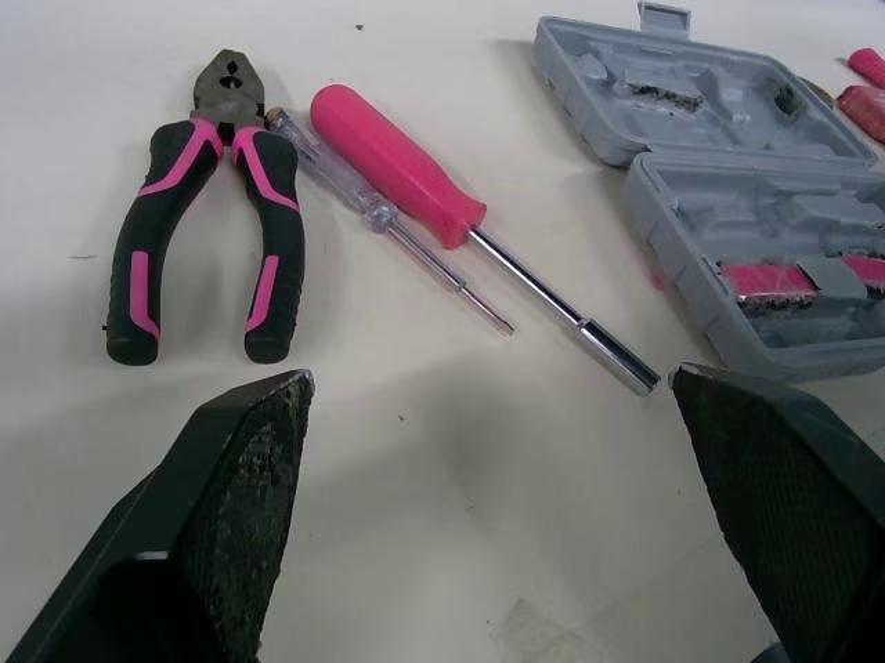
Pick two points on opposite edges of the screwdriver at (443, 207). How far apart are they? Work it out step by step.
Actual span: about 17.4 cm
Edges: (316, 95), (649, 390)
Span in the image = sqrt((649 - 316)^2 + (390 - 95)^2) = 445 px
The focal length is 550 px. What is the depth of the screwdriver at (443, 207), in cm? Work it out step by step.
Distance = focal length * actual span / span in the image = 550 * 17.4 / 445 = 21.5 cm
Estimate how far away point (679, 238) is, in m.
0.227
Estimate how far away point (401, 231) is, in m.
0.205
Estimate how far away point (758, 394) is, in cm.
7.6
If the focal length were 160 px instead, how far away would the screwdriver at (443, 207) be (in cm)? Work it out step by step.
Distance = focal length * actual span / span in the image = 160 * 17.4 / 445 = 6.3 cm
